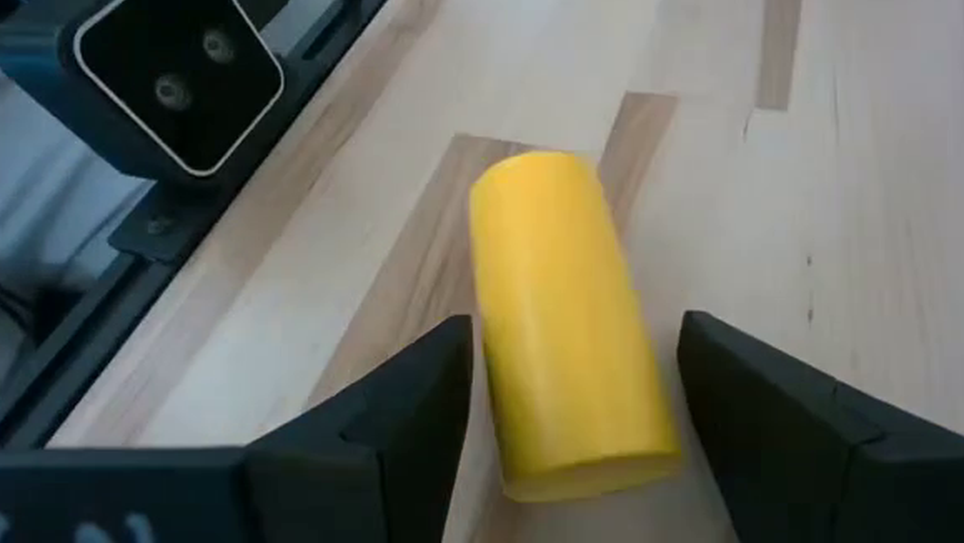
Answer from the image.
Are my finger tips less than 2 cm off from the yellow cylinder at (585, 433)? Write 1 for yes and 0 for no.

0

